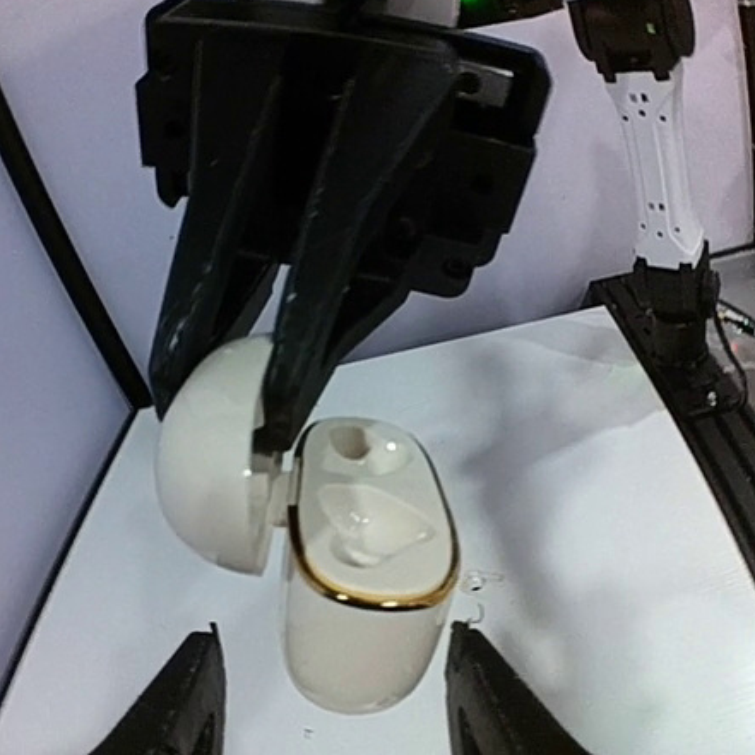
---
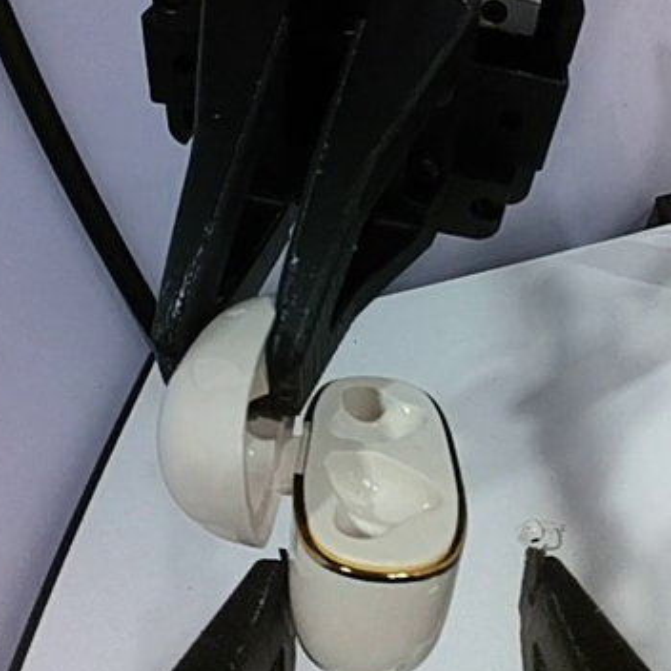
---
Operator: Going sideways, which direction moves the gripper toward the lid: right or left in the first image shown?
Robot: Left.
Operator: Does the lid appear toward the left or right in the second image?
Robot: Left.
